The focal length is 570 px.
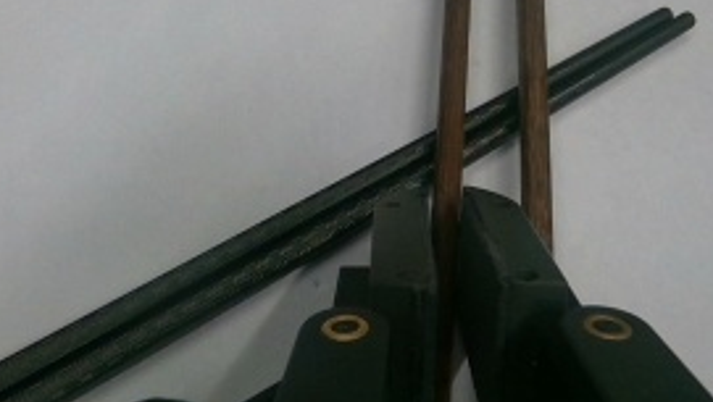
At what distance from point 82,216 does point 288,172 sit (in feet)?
0.136

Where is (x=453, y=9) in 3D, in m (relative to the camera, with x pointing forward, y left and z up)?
(0.139, -0.024, 0.047)

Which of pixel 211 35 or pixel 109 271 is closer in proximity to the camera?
pixel 109 271

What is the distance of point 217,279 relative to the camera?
0.111 m

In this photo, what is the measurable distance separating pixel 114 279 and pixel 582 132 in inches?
4.11

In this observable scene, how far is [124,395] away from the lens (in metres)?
0.104

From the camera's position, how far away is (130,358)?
0.104 meters

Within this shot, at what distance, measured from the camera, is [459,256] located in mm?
95

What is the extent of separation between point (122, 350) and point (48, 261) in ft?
0.079

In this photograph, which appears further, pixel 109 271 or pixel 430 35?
pixel 430 35

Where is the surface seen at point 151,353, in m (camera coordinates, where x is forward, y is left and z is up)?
(0.106, 0.037, -0.028)

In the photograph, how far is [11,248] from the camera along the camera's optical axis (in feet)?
0.372

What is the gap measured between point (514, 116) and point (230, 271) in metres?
0.071

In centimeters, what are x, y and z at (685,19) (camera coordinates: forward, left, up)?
(14.2, -8.5, 4.7)

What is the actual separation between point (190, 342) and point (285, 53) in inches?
2.65

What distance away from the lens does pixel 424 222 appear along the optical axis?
0.090 m

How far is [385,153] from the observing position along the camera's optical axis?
0.409 ft

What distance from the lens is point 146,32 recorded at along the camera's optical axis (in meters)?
0.134

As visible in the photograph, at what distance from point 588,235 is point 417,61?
0.182 feet

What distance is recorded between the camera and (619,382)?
0.059m

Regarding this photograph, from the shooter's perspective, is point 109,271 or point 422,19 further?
point 422,19
